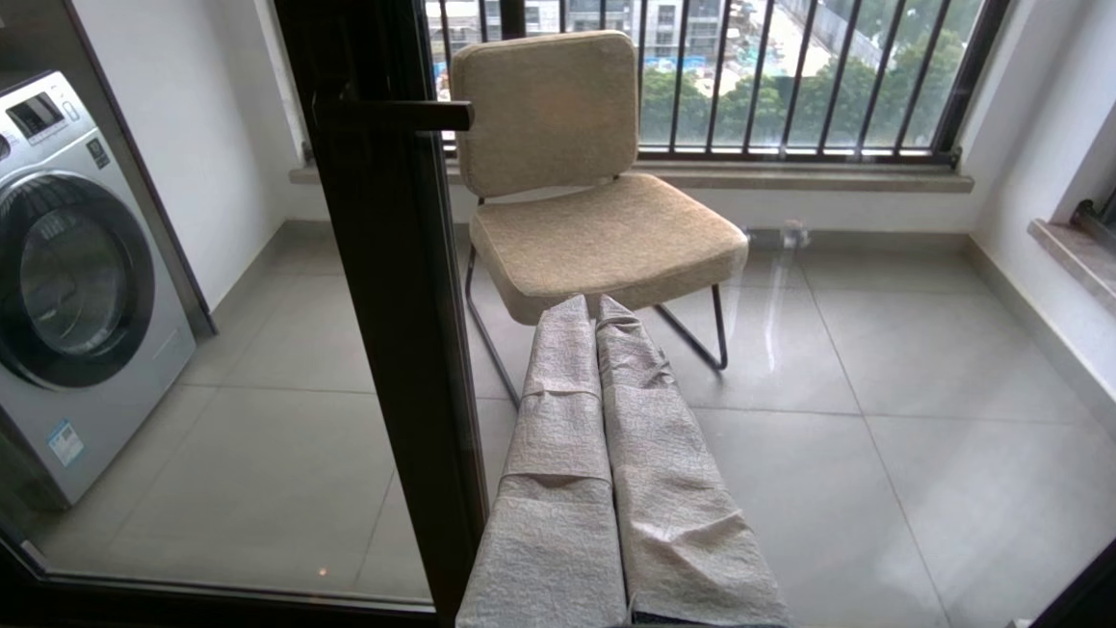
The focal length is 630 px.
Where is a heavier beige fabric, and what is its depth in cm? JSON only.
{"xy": [620, 239], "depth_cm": 155.2}
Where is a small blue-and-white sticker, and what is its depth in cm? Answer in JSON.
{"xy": [64, 441], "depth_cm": 137.3}
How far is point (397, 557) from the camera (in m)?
1.352
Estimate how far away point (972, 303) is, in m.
1.864
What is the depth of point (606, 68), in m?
1.646
